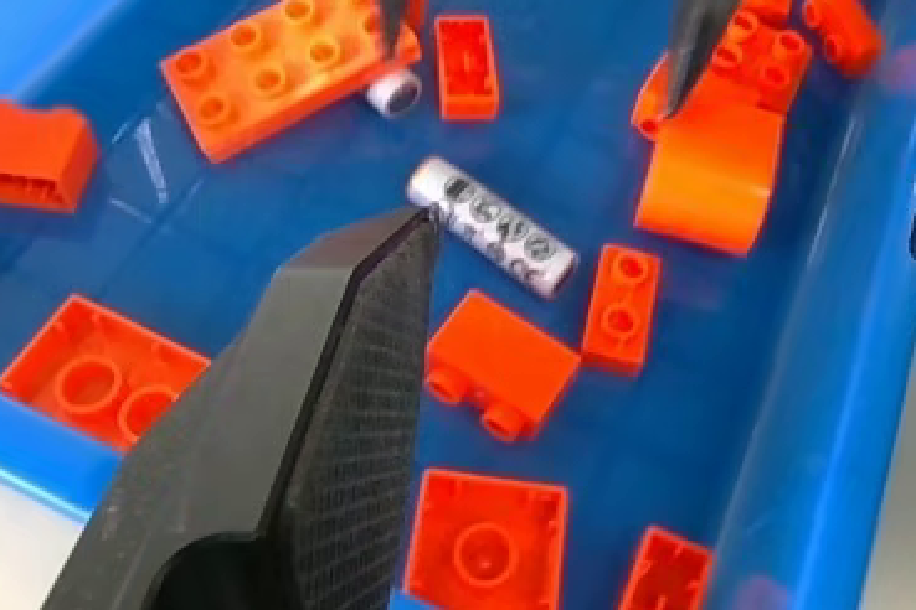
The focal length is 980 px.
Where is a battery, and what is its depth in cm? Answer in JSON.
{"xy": [475, 214], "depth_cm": 23.6}
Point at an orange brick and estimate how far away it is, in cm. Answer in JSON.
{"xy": [294, 58], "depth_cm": 24.8}
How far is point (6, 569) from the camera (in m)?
0.187
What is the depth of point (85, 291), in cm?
22.0
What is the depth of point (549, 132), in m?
0.268
